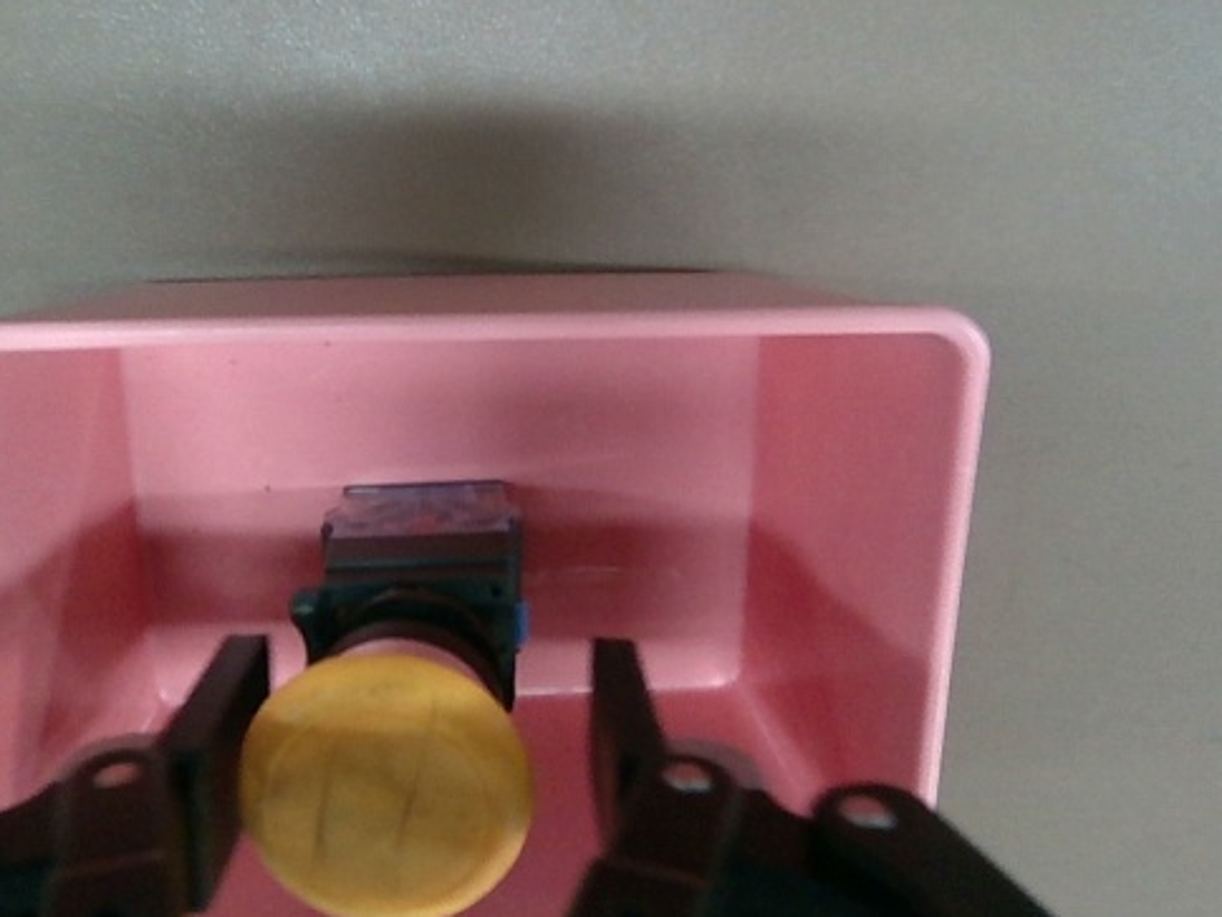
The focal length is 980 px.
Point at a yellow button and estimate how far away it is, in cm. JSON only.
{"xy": [385, 769], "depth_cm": 12.0}
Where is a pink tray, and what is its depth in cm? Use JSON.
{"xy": [733, 453], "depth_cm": 19.9}
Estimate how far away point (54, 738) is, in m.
0.16
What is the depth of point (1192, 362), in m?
0.20
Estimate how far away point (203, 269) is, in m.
0.18
